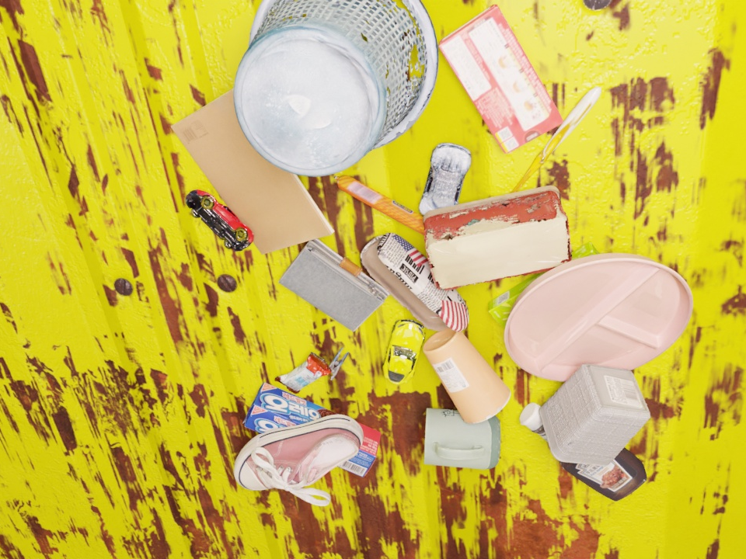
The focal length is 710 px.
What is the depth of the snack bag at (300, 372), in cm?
107.0
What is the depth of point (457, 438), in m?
0.985
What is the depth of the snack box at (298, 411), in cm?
110.4
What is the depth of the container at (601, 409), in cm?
94.9
